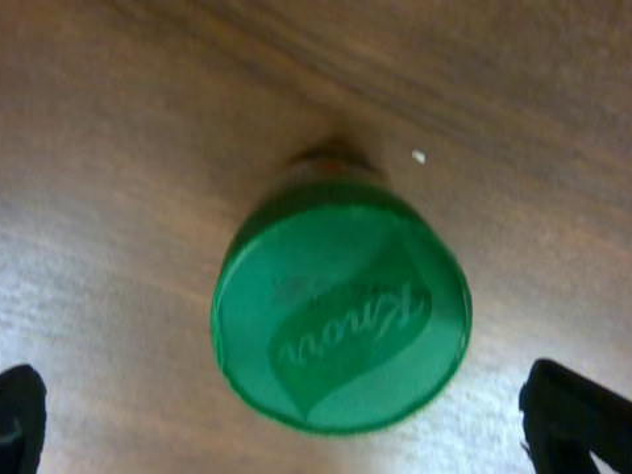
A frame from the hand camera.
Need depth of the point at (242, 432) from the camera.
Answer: 0.214 m.
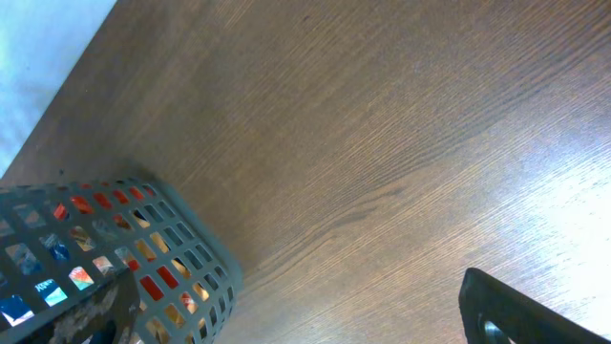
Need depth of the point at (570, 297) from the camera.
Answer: 0.313 m.
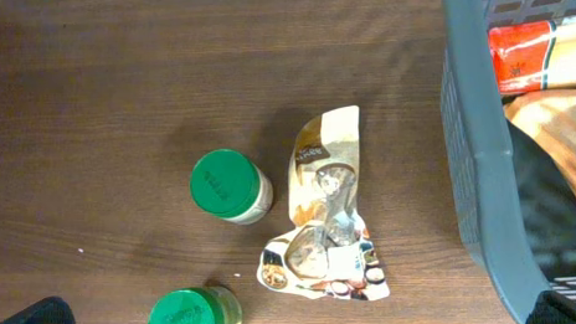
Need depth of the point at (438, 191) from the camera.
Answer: 0.433 m.
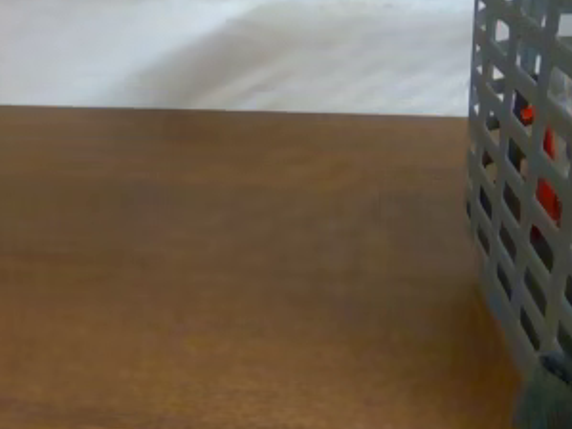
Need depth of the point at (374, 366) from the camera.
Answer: 0.347 m.
